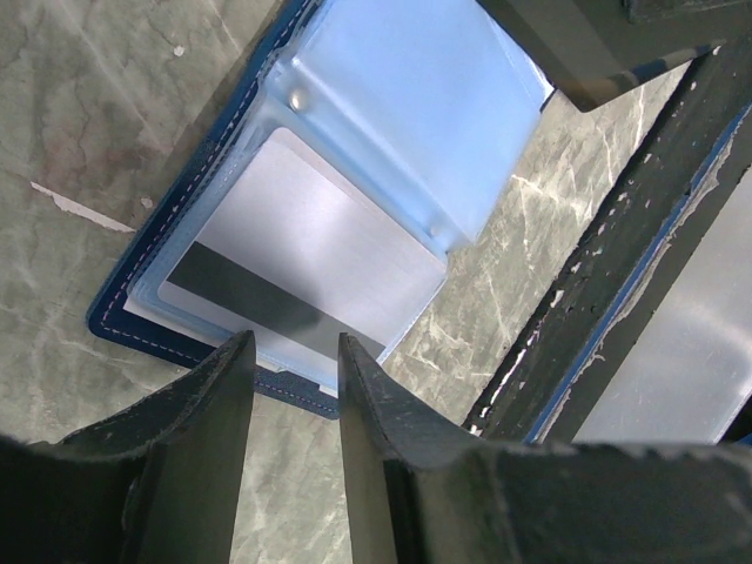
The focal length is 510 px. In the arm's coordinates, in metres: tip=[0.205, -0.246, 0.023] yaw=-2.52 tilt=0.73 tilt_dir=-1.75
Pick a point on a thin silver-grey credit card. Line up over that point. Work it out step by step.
Thin silver-grey credit card: pixel (301, 269)
Spot straight below the gripper: (283, 334)
Error right in the picture ≈ 0.004 m
Error up in the picture ≈ 0.022 m
Picture right, in the arm's axes = (cos(yaw), sin(yaw)) = (cos(-2.52), sin(-2.52)) = (-0.813, -0.582)
Picture up, in the arm's axes = (-sin(yaw), cos(yaw)) = (0.582, -0.813)
Move = error right × picture right + error up × picture up = 0.004 × (-0.813, -0.582) + 0.022 × (0.582, -0.813) = (0.010, -0.020) m
Target = tip + move = (0.205, -0.246) + (0.010, -0.020) = (0.215, -0.266) m
Distance to move = √(0.010² + (-0.020)²) = 0.022 m
Lined up already (within 0.02 m)? 0.022 ≥ 0.02, so no
